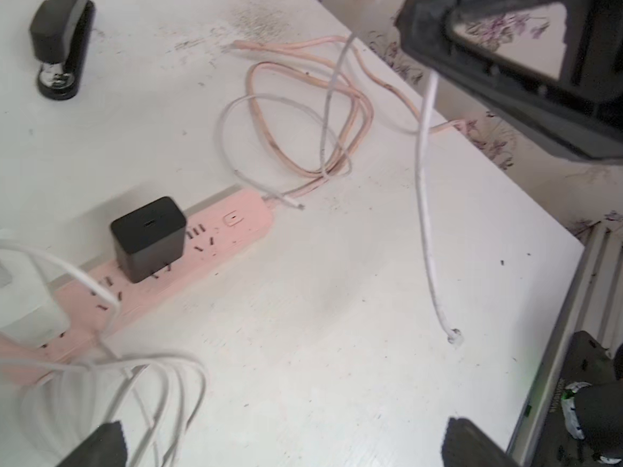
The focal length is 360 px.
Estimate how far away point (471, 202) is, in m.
0.491
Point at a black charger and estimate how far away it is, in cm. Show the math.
Pixel: (147, 239)
Endpoints: (116, 256), (186, 221)
Size in pixels = √((186 − 116)² + (256 − 221)²) = 78 px
Real size ≈ 5.1 cm
Depth = focal length × real size / size in pixels = 360 × 5.1 / 78 = 23.5 cm
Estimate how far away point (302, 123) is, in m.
0.458
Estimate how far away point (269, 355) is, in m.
0.315
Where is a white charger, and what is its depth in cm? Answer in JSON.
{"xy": [14, 291], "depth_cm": 20.5}
